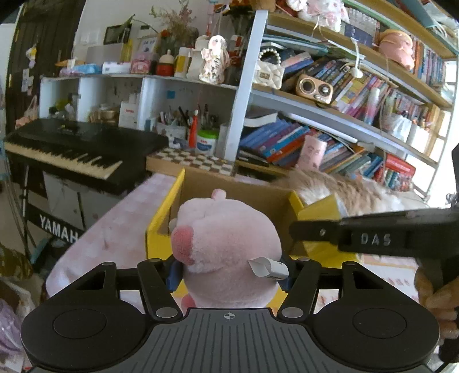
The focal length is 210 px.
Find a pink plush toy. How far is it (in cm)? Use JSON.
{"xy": [227, 238], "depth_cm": 10.4}
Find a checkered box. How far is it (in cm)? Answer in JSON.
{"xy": [195, 161], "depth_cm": 67.3}
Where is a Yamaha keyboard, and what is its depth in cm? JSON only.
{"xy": [72, 152], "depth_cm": 60.8}
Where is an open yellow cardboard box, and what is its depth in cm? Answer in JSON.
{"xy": [163, 218], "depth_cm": 28.8}
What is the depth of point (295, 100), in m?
0.669
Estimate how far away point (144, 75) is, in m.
0.715
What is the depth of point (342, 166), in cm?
79.8
